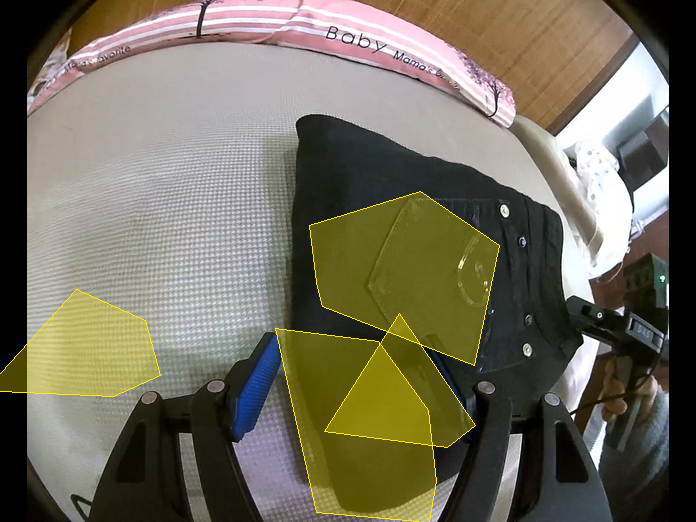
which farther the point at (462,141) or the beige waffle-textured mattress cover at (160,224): The point at (462,141).
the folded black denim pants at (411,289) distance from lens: 125 millimeters.
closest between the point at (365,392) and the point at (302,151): The point at (365,392).
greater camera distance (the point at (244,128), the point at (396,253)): The point at (244,128).
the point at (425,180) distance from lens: 145 millimeters.
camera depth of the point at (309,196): 130 millimeters.
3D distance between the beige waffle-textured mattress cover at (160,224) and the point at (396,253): 141 millimeters.
